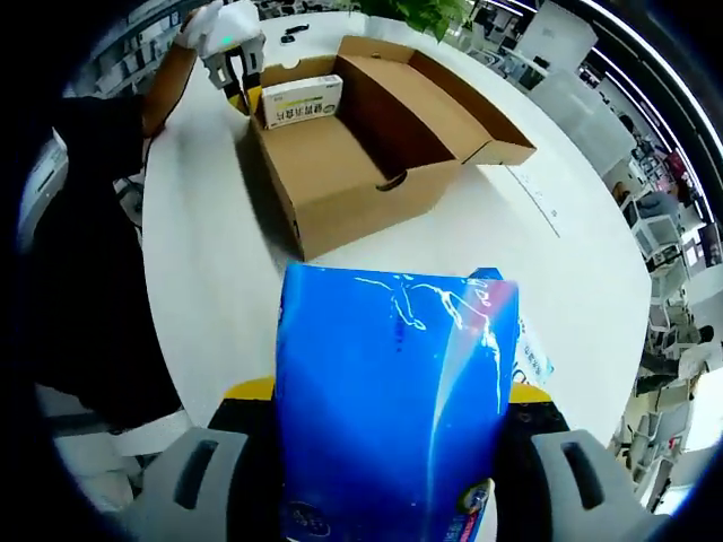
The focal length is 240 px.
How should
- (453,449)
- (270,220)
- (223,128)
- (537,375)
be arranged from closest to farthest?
(453,449), (537,375), (270,220), (223,128)

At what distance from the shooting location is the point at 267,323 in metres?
0.20

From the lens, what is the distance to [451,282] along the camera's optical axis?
0.08 metres

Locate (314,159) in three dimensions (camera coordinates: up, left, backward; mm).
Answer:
(150, 82, -273)

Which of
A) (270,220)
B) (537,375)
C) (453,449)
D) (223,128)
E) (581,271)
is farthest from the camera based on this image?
(581,271)

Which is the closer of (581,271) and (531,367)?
(531,367)

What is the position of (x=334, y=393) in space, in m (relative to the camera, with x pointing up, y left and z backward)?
(-0.037, 0.014, -0.068)

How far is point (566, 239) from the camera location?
1.097 ft

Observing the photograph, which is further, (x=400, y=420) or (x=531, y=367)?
(x=531, y=367)

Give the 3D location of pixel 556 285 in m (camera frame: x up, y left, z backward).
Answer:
(-0.014, -0.274, -0.292)

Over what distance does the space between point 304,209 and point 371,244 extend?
109 mm

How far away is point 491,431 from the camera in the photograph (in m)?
0.07

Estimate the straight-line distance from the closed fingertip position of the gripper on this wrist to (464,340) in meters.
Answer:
0.07

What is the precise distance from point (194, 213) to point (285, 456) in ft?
0.95

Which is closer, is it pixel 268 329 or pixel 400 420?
pixel 400 420

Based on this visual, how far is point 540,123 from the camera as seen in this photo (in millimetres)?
521

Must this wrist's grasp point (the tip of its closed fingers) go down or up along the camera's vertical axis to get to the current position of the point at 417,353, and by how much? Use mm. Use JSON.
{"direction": "up", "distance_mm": 30}

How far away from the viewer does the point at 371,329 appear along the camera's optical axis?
0.08 m

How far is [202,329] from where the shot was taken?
0.615 feet

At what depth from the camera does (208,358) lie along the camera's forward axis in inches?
7.08

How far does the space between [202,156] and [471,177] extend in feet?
1.36

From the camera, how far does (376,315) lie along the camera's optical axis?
3.04 inches

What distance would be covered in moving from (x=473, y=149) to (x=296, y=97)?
248 millimetres

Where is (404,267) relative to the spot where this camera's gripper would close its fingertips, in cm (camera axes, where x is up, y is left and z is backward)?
(6.5, -1.7, -12.3)

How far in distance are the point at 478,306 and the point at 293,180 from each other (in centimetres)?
25.7

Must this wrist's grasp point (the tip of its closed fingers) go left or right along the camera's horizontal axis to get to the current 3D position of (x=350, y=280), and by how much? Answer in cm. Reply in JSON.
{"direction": "left", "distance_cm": 2.1}

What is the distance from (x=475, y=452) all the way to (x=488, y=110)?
0.39 meters
